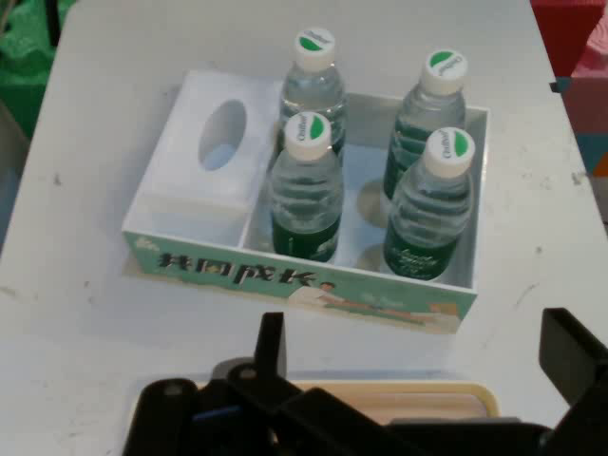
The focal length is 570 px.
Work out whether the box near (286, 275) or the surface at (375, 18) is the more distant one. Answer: the surface at (375, 18)
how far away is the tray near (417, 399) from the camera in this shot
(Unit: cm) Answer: Its depth is about 49 centimetres.
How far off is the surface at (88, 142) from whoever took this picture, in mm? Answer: Depth: 647 millimetres.
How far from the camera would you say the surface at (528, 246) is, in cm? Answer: It's roughly 56 centimetres from the lens.
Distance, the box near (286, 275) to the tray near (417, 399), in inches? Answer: roughly 6 inches
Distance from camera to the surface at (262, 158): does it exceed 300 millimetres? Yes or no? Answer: yes
